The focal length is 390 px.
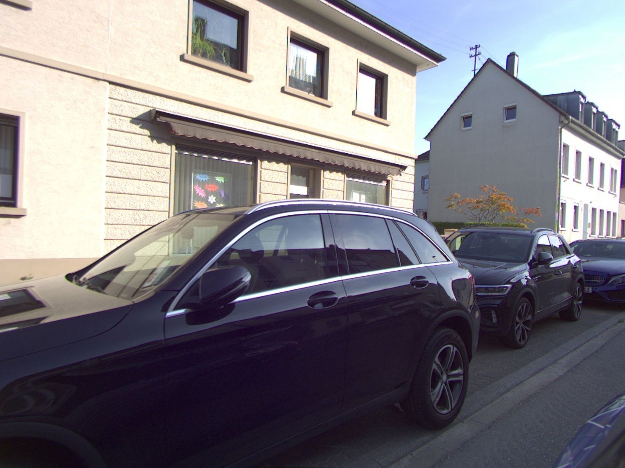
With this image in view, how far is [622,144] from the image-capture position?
1265 inches

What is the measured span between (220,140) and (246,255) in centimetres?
546

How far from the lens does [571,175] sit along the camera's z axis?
2394 cm

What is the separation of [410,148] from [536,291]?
823 cm

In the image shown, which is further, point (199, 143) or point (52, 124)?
point (199, 143)

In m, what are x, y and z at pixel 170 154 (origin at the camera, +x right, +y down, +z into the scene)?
(-2.83, -1.53, 7.55)

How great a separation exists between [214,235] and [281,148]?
23.8 ft

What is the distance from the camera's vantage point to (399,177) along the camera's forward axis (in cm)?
1258

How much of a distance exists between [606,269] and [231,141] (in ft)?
26.8

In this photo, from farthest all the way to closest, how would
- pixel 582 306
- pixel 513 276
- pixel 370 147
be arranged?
pixel 370 147 > pixel 582 306 > pixel 513 276

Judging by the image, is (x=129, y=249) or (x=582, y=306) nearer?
(x=129, y=249)

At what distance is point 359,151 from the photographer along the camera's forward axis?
11.3 metres

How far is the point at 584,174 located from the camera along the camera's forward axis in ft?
85.0

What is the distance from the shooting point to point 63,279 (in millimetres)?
2441

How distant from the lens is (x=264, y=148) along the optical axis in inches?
343

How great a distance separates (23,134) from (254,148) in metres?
4.42

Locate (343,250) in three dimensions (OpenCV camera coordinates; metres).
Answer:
(0.20, 0.10, 2.51)

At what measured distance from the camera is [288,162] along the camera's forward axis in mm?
9522

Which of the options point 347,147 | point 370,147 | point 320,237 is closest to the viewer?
point 320,237

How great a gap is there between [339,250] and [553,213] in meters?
24.5

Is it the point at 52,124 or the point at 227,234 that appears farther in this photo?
the point at 52,124

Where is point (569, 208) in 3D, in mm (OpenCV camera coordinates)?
(15176, -1498, 24015)

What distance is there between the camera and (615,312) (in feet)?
25.1
